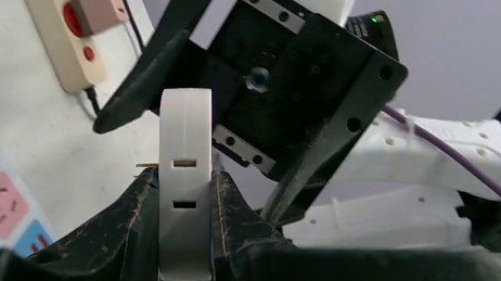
Suppose the photo fades out column by column, beginning on the right. Is the pink rectangular plug block at column 99, row 8 gone before the middle of the picture?
No

Scanning the camera image from right to left, does the pink rectangular plug block at column 99, row 8 show up later than the gripper?
Yes

